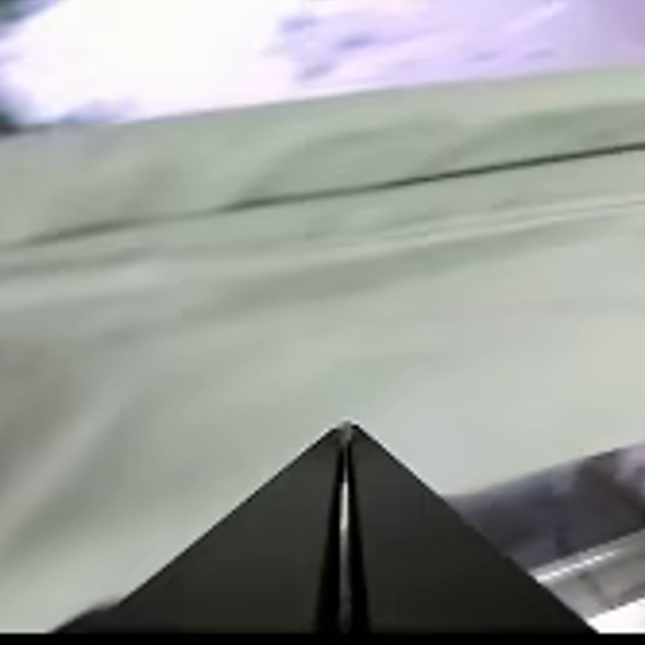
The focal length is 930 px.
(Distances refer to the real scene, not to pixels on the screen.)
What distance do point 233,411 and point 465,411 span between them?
8.4 cm

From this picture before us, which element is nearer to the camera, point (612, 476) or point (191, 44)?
point (191, 44)

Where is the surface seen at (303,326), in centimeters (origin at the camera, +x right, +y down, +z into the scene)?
(-0.6, 0.1, 28.8)

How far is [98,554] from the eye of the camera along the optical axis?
31.3 cm

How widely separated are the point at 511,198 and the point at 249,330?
0.09 metres

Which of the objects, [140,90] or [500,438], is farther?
[500,438]

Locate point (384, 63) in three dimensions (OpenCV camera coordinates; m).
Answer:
(0.017, -0.071, 0.255)

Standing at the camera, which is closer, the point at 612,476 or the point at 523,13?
the point at 523,13

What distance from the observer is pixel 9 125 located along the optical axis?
0.771ft

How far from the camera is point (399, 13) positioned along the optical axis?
0.25 m

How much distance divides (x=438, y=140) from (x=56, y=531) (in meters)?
0.17

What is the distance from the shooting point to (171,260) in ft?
0.87

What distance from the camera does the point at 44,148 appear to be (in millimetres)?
240

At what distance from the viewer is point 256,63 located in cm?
24.5

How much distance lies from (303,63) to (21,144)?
7.6 centimetres

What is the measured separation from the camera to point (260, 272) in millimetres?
275

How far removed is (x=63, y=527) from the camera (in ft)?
0.99

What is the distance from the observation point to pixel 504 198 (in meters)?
0.29

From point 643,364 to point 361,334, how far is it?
114 millimetres

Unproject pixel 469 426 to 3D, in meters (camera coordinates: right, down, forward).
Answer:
(0.052, 0.037, 0.331)

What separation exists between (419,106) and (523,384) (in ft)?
0.37
